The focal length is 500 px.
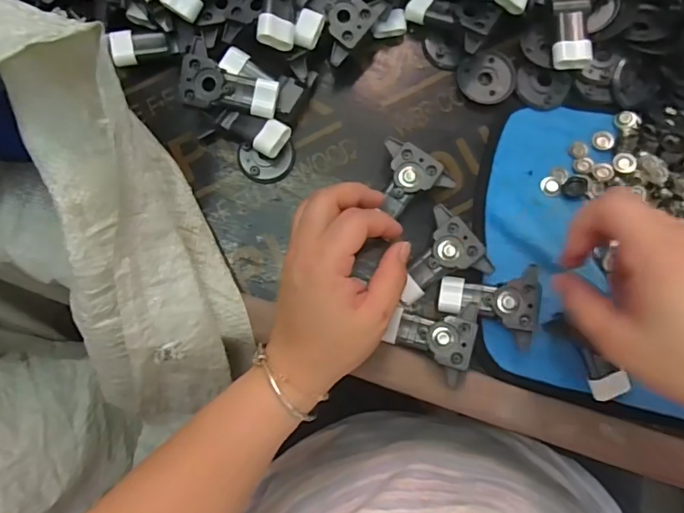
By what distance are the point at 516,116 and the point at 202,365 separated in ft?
0.963

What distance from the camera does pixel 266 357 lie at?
315mm

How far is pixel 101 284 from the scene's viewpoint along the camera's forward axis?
0.311 meters

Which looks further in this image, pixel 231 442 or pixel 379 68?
pixel 379 68

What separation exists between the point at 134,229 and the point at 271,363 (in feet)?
0.382

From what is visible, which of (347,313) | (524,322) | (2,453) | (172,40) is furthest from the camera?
(2,453)

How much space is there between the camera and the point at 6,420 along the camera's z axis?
54.5 centimetres

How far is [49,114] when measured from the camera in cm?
29.8

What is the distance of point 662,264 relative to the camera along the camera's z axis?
0.228 m

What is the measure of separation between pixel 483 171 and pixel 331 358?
0.599 feet

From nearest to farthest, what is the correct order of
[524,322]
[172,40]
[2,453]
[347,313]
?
1. [347,313]
2. [524,322]
3. [172,40]
4. [2,453]

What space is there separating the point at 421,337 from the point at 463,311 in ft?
0.111

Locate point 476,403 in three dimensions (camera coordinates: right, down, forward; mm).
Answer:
(91, 100, 344)

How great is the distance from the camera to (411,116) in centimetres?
37.7

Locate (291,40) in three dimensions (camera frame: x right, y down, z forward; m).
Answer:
(-0.035, -0.147, 0.339)

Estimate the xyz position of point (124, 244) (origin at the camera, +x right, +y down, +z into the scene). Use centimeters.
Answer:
(-13.1, -0.7, 30.2)

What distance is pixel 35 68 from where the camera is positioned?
0.950ft

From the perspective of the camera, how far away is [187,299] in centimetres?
33.5

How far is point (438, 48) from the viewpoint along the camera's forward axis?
14.96 inches

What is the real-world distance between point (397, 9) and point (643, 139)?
204 millimetres

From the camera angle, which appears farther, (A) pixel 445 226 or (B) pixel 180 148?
(B) pixel 180 148

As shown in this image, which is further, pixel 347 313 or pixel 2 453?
pixel 2 453

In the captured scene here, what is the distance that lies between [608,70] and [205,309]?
33.4cm
